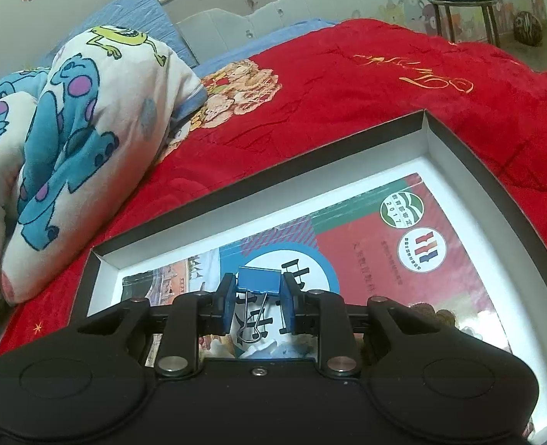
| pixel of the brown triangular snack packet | Can't see any brown triangular snack packet. |
| blue metal binder clip (x, y) | (259,283) |
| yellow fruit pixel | Not in frame. |
| the shallow black-rimmed white box at (449,149) depth from viewpoint | 0.164 m. |
| red bedspread position in the image | (337,95) |
